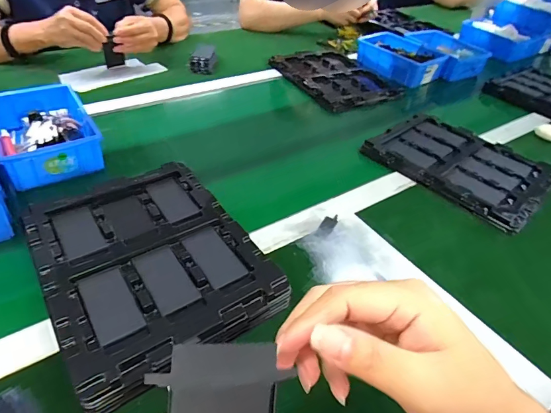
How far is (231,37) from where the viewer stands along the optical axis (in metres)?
1.05

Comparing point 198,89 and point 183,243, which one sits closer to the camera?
point 183,243

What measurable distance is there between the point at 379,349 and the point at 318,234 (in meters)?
0.35

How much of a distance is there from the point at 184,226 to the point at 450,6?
5.352 feet

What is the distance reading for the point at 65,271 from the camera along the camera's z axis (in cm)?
39.7

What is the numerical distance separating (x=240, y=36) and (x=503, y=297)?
913 millimetres

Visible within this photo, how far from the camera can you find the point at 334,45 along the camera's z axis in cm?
108.2

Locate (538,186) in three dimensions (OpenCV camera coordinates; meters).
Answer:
(0.445, -0.034, 0.651)

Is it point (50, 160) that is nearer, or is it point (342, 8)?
point (50, 160)

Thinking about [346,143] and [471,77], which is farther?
[471,77]

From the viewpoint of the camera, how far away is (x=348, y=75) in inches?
36.25

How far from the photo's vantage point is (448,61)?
3.070 feet

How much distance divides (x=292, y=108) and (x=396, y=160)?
0.868ft

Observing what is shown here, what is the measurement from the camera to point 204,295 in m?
0.40

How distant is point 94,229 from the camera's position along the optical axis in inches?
17.74

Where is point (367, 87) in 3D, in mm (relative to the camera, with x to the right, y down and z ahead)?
(217, -281, 892)

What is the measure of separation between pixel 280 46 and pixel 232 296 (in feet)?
2.81

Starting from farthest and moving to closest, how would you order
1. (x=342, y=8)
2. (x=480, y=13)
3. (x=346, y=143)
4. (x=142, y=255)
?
(x=342, y=8) > (x=480, y=13) > (x=346, y=143) > (x=142, y=255)

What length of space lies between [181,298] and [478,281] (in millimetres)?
404

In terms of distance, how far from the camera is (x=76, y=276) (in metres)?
0.40

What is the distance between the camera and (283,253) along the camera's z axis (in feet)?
1.61

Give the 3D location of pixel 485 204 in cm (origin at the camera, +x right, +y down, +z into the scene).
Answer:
(32.0, -0.4, 58.7)

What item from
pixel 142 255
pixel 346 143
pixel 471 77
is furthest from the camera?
pixel 471 77
